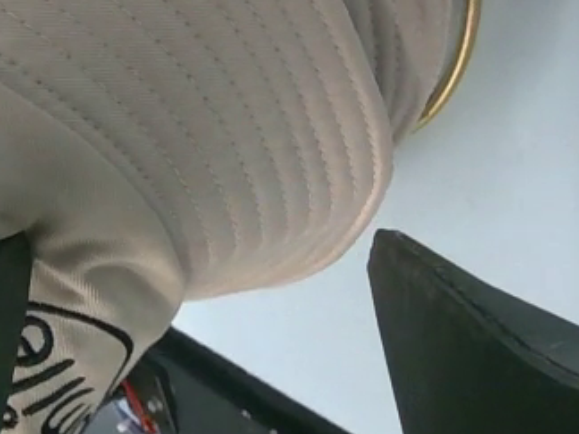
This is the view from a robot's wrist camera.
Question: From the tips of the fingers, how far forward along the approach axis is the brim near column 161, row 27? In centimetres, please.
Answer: 1.1 cm.

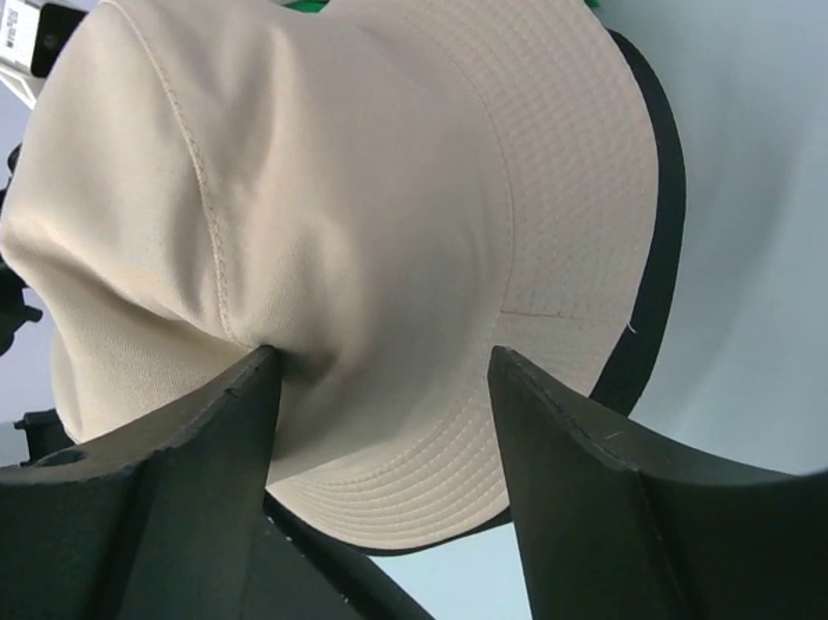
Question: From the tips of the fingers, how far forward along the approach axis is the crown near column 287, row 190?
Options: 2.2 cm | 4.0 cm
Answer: 2.2 cm

